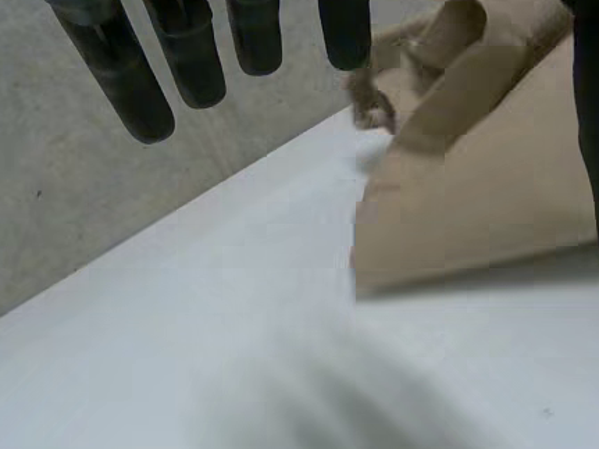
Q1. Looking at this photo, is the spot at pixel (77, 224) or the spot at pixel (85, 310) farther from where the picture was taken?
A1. The spot at pixel (77, 224).

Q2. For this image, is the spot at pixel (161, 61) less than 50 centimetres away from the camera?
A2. No.

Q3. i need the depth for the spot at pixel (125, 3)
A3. Approximately 66.9 centimetres.

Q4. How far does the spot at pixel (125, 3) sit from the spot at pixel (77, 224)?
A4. Approximately 26.7 centimetres.

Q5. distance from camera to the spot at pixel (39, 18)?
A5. Approximately 64.1 centimetres.

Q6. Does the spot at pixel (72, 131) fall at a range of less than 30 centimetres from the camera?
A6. No.

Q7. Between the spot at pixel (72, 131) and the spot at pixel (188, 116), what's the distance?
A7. Approximately 13.6 centimetres.

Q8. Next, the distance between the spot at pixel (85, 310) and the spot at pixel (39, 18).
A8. Approximately 33.2 centimetres.

